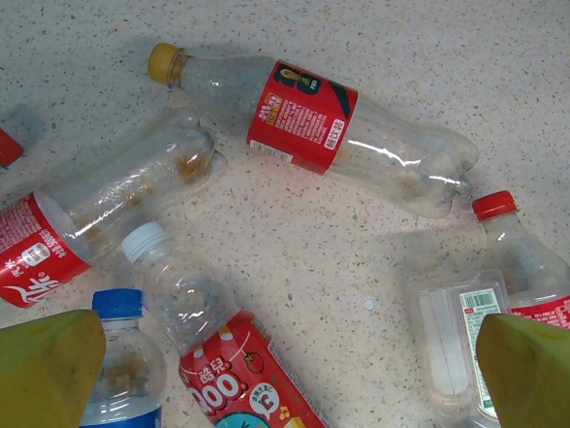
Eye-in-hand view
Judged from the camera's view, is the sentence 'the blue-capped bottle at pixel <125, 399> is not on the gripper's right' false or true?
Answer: True
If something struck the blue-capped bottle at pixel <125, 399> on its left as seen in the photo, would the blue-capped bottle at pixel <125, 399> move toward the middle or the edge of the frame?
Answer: The middle
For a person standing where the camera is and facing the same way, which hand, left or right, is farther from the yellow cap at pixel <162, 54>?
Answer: Right
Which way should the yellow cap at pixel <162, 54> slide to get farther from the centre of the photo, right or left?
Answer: Left
